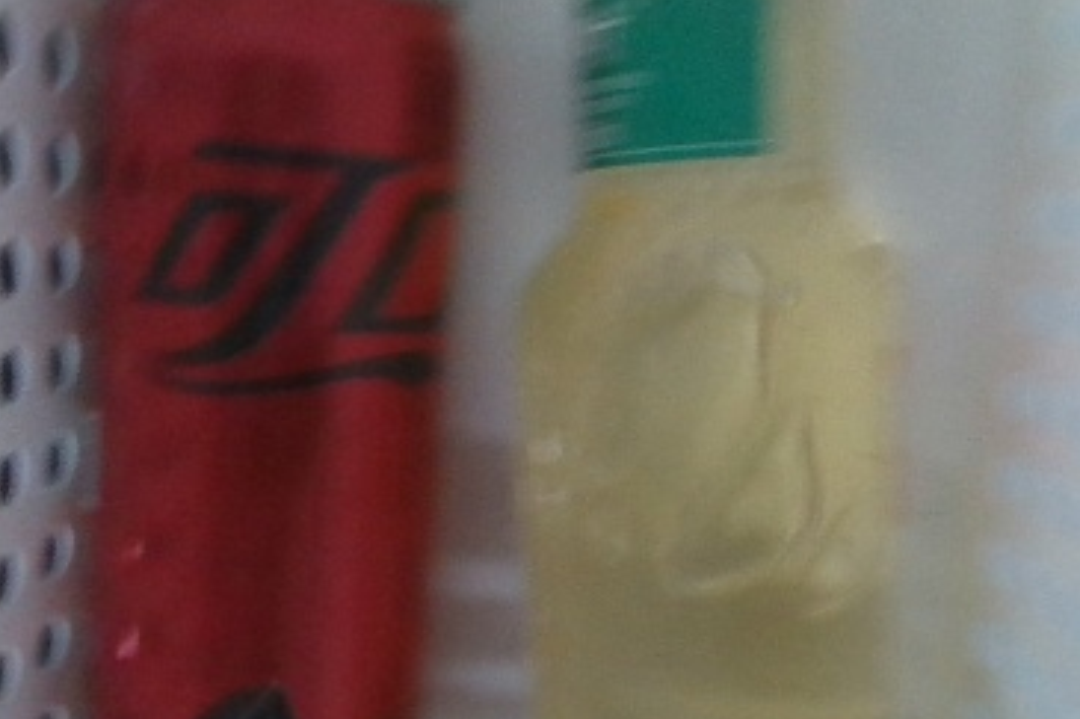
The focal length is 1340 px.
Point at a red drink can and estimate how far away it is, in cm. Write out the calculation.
Pixel: (270, 406)
Edges: (102, 414), (438, 434)
Apparent size = √((438 - 102)² + (434 - 414)²) = 337 px
Physical size ≈ 5.2 cm
Depth = focal length × physical size / apparent size = 1340 × 5.2 / 337 = 20.7 cm
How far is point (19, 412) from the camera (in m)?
0.203
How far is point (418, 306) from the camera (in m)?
0.215
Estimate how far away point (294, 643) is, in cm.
21.5
